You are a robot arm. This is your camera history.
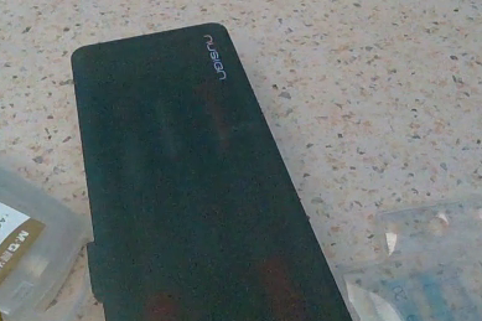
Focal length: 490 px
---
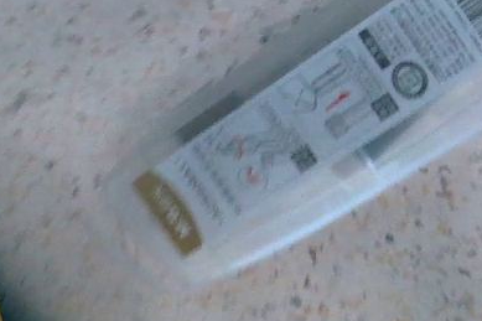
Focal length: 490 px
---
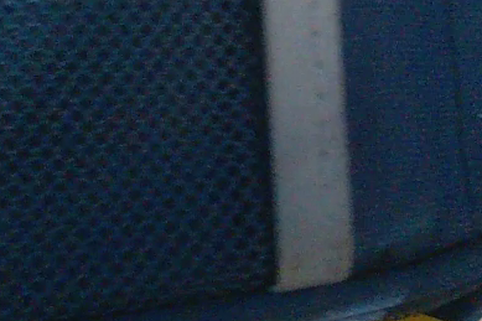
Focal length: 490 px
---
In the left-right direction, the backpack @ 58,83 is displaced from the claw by 2.2 cm to the left.
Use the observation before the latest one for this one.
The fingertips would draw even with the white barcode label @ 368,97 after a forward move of 4.0 cm.
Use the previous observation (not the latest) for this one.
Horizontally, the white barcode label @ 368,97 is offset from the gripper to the right.
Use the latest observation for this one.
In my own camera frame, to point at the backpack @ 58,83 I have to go up.
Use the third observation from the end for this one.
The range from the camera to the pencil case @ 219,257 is 15.4 cm.
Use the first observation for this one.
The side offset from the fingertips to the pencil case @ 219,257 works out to 0.6 cm to the left.
